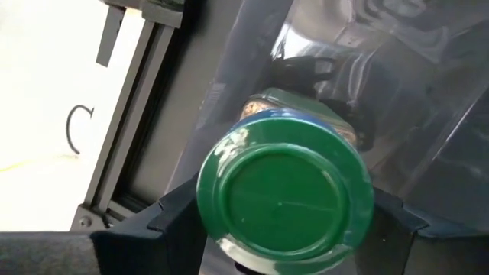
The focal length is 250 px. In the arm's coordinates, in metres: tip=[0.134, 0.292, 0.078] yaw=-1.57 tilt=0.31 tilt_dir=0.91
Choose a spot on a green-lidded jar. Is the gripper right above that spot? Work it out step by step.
Green-lidded jar: at (284, 200)
Spot straight below the gripper: (269, 183)
Offset right in the image ~ 0.011 m
Offset up in the image ~ 0.009 m, after correcting for the viewing angle (in raw pixels, the point is below the landing spot)
Image right, in the arm's axes = (cos(yaw), sin(yaw)) = (cos(-1.57), sin(-1.57)) = (0.001, -1.000)
Image up, in the arm's axes = (-sin(yaw), cos(yaw)) = (1.000, 0.001)
Move = offset right * image right + offset up * image up = 0.011 * (0.001, -1.000) + 0.009 * (1.000, 0.001) = (0.009, -0.011) m
New position = tip + move = (0.134, 0.292) + (0.009, -0.011) = (0.143, 0.281) m
Distance to move = sqrt(0.009**2 + (-0.011)**2) = 0.014 m
Lined up (within 0.02 m)? 0.014 < 0.02, so yes
